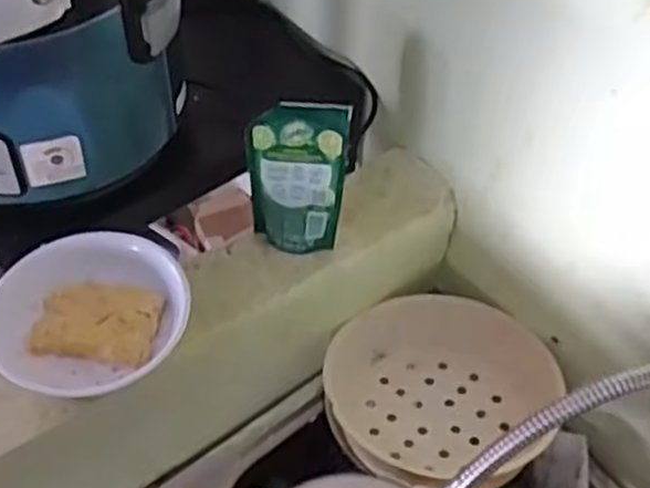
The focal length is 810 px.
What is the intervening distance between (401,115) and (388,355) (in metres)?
0.25

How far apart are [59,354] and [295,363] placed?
10.48 inches

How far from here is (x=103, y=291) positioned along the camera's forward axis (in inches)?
25.32

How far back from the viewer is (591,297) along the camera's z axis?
71.9 cm

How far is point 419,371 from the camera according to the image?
846 mm

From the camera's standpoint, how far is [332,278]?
74.0 centimetres

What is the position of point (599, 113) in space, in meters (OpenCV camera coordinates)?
(0.204, -0.097, 0.608)

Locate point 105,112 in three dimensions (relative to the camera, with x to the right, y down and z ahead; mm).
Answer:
(-190, -114, 693)

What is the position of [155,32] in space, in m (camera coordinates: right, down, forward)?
(-0.131, -0.163, 0.619)

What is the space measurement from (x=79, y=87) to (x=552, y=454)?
1.849 feet

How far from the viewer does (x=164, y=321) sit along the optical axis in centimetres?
64.5

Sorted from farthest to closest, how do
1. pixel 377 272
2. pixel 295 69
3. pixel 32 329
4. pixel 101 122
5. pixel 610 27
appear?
pixel 295 69 → pixel 377 272 → pixel 101 122 → pixel 32 329 → pixel 610 27

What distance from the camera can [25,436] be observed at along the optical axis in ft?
2.05

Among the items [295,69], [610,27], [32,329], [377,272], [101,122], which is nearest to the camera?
[610,27]

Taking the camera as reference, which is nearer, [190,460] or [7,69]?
[7,69]

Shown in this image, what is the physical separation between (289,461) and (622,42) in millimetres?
509

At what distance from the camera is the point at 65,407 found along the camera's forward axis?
62.8cm

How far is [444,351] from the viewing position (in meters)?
0.86

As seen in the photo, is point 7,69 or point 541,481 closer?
point 7,69

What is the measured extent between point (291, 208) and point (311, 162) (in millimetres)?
48

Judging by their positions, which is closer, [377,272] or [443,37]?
[443,37]

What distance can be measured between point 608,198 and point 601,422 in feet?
0.90

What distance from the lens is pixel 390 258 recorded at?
2.624 ft
